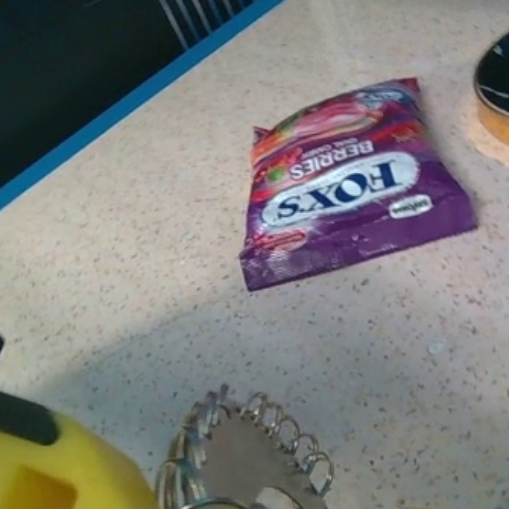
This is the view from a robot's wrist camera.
One statement says the purple snack packet at column 353, row 187 is right of the image centre; another says it is left. Which should be accepted, the second or the first?
the first

Was the camera aimed too far right to have the purple snack packet at column 353, row 187 centred?
no

